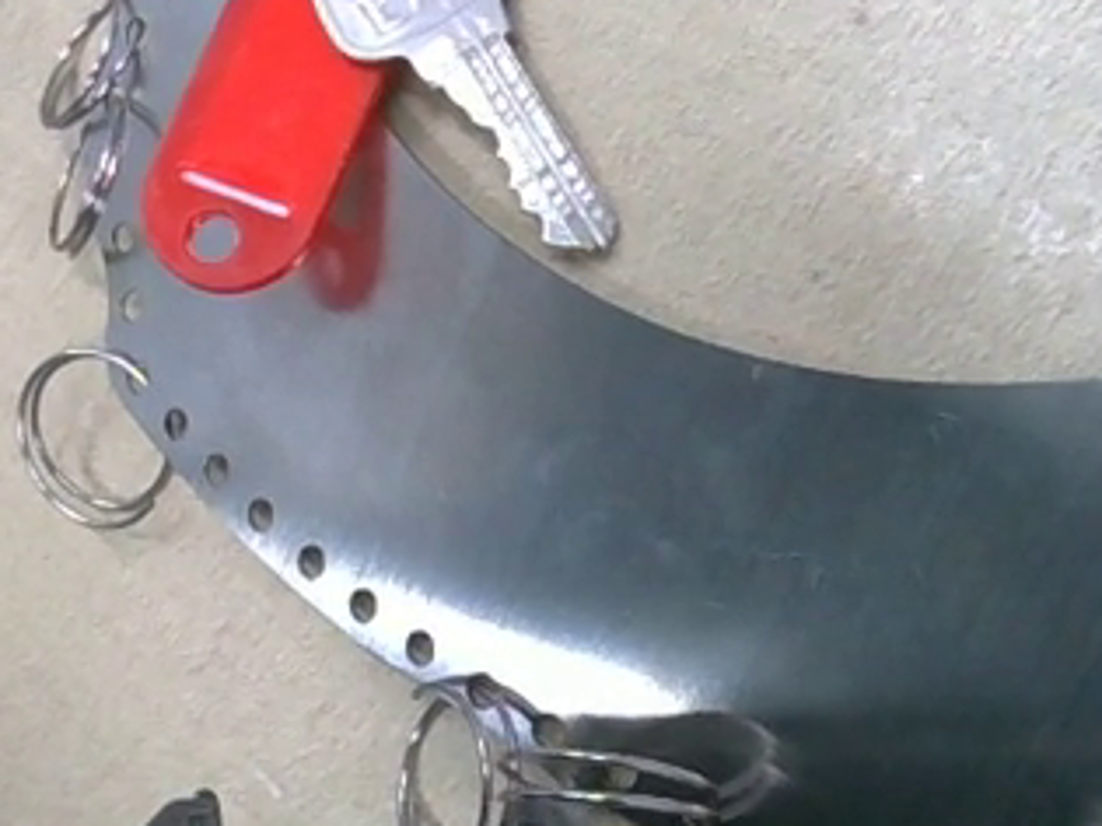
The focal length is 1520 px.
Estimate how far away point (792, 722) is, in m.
0.153
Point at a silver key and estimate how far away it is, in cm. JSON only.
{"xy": [425, 12], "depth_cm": 17.7}
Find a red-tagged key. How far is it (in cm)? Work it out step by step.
Position in the image: (278, 99)
Edge pixels: (195, 74), (354, 147)
Apparent size = √((354 − 195)² + (147 − 74)²) = 175 px
Actual size ≈ 2.1 cm
Depth = focal length × actual size ÷ apparent size = 1520 × 2.1 ÷ 175 = 18.2 cm
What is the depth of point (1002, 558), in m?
0.141
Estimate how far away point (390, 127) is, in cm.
18.6
